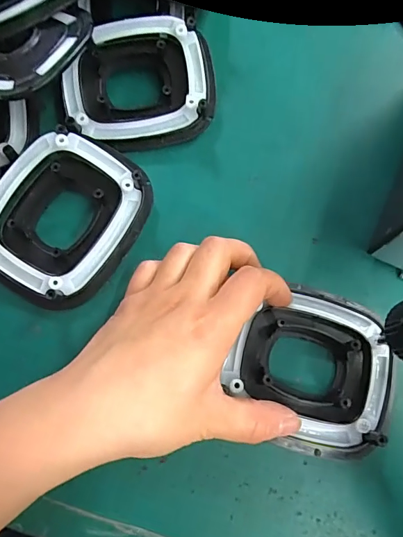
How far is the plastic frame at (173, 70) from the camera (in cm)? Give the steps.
Edge pixels: (60, 83), (215, 83)
True size ≈ 10.7 cm
Apparent size = 215 − 60 = 155 px
Focal length ≈ 420 px
Depth = focal length × true size ÷ apparent size = 420 × 10.7 ÷ 155 = 29.0 cm
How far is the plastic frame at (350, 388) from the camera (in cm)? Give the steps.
Edge pixels: (309, 288), (310, 456)
True size ≈ 10.0 cm
Apparent size = √((310 − 309)² + (456 − 288)²) = 168 px
Depth = focal length × true size ÷ apparent size = 420 × 10.0 ÷ 168 = 25.0 cm
